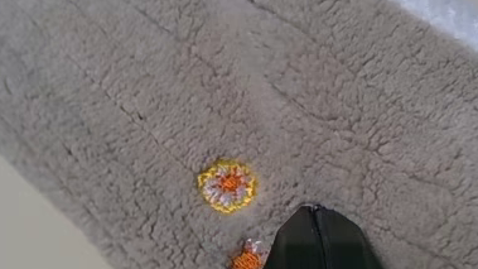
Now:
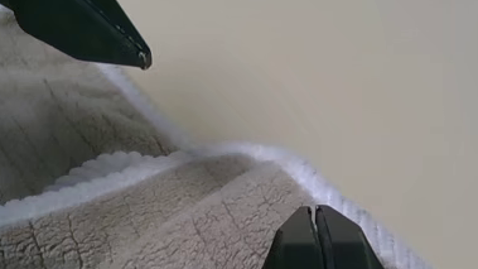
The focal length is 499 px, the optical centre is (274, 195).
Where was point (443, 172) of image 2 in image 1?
out of view
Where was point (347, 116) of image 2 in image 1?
out of view
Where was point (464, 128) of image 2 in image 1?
out of view
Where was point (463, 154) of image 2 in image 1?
out of view
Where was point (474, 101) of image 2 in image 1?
out of view
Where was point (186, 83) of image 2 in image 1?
out of view
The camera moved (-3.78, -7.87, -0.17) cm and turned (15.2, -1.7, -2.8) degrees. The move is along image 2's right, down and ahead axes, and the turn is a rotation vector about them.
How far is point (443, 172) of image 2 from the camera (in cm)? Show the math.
In image 1: out of view, so can't triangulate
Depth by eye ≈ 21.1 cm
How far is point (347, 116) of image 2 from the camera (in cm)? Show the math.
In image 1: out of view, so can't triangulate
Depth by eye ≈ 22.9 cm
